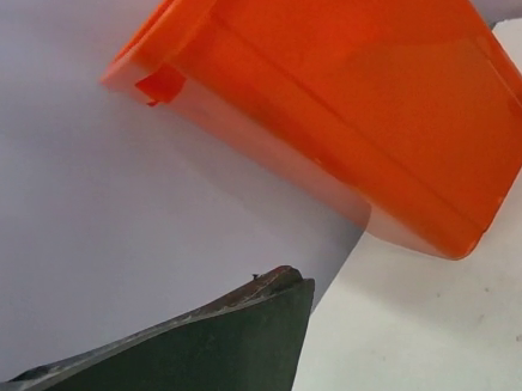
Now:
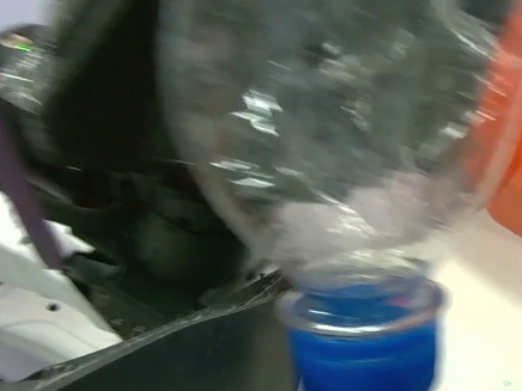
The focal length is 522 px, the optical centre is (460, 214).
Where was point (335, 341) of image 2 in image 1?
moved
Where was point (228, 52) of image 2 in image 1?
out of view
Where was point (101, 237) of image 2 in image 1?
out of view
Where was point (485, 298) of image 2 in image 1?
[385, 320]
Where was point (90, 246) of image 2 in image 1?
out of view
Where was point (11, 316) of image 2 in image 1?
out of view
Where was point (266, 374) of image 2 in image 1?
on the gripper
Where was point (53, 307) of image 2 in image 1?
out of view
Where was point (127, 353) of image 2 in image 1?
on the gripper
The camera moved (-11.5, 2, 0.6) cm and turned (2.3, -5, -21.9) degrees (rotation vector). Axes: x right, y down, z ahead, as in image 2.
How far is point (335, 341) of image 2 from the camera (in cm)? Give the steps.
In image 1: it moved, so can't triangulate
Depth ~ 7.9 cm
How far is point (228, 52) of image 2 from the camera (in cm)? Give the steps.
In image 1: out of view, so can't triangulate
Depth ~ 7.3 cm
